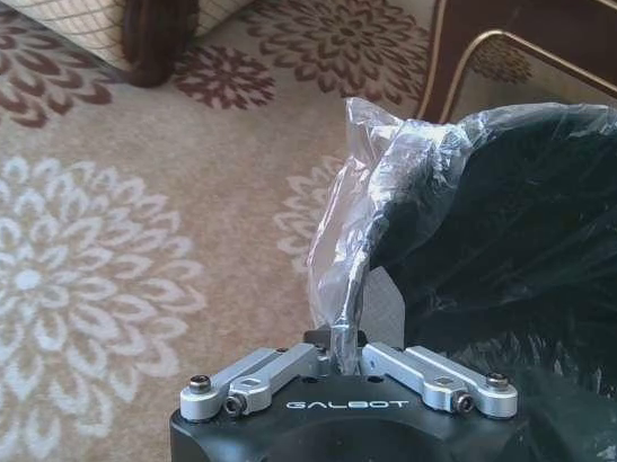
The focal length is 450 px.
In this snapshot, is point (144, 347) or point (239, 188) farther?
point (239, 188)

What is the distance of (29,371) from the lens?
20.61 inches

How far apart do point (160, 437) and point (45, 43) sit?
77.6 centimetres

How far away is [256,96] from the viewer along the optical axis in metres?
0.937

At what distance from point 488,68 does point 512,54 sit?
16.4cm

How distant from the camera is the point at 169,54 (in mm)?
828

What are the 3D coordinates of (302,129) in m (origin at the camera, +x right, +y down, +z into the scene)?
(-0.011, -0.209, 0.914)

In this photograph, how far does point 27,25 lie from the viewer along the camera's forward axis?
0.876m

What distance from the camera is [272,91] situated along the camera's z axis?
959 mm

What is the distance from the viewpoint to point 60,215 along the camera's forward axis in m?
0.654

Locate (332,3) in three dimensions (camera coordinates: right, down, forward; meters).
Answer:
(0.068, -0.649, 1.270)

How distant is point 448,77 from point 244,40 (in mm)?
516

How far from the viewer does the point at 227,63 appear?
0.976 m

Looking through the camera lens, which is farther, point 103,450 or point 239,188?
point 239,188

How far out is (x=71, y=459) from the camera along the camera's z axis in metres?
0.483

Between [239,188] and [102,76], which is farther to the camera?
[102,76]

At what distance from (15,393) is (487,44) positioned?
0.812 meters

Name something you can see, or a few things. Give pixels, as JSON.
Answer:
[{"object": "clear bag liner", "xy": [381, 185]}]
